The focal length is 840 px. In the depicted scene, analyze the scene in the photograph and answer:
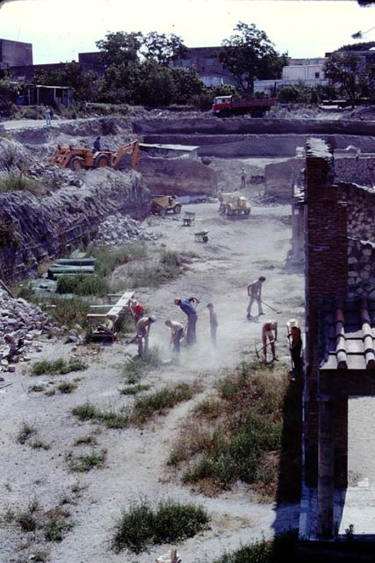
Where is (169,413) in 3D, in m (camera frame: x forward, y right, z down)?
(15.22, -0.33, 2.40)

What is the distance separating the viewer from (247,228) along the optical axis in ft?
120

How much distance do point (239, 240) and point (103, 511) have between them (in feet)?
76.6

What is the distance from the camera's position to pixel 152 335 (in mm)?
20484

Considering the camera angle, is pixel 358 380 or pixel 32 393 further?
pixel 32 393

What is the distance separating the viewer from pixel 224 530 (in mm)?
10703

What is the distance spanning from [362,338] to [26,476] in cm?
638

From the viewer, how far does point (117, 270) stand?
27438mm

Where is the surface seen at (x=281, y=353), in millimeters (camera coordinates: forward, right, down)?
(18438, 2068, 1590)

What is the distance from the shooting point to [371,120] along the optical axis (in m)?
57.7

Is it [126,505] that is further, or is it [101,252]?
[101,252]

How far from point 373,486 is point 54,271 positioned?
659 inches

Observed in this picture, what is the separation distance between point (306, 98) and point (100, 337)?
176 feet

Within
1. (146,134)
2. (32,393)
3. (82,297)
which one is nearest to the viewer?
(32,393)

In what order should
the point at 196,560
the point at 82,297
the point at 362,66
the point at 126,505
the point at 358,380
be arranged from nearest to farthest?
the point at 358,380, the point at 196,560, the point at 126,505, the point at 82,297, the point at 362,66

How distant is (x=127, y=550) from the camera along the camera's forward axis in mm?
10422

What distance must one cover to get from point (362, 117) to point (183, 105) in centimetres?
1600

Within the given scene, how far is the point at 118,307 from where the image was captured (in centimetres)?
2155

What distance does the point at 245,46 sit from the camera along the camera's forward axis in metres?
75.1

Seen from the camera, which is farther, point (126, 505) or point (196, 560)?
point (126, 505)

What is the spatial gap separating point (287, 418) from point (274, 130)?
4748 centimetres

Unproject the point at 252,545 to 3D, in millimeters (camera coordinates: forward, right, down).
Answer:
(9859, 769, 3107)

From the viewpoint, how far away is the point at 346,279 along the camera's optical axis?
10.3 m
